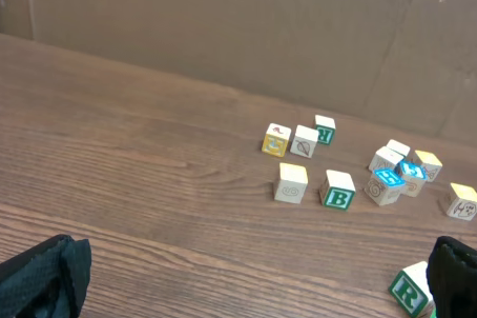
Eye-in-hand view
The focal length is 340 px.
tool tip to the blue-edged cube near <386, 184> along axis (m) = 0.268
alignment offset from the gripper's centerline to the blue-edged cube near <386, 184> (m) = right: 0.166; down: 0.159
